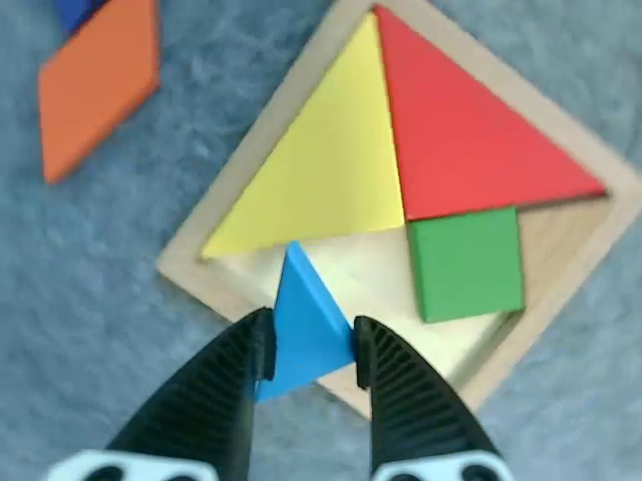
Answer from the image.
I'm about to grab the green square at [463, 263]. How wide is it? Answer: Probably around 3.6 cm.
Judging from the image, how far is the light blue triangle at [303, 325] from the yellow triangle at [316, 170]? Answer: Best guess: 5.4 cm.
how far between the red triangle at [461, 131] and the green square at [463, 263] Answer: It comes to 4.3 cm.
